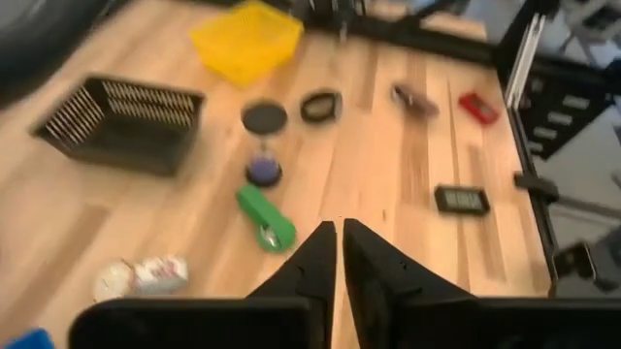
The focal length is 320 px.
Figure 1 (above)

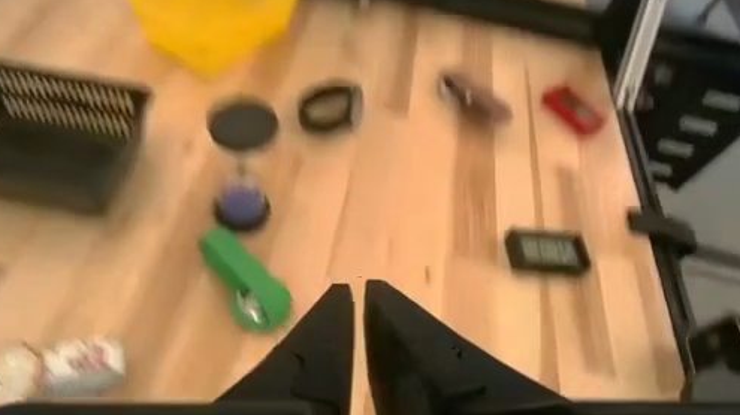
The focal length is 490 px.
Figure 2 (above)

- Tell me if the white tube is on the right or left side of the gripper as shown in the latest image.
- left
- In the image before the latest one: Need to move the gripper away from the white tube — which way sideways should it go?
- right
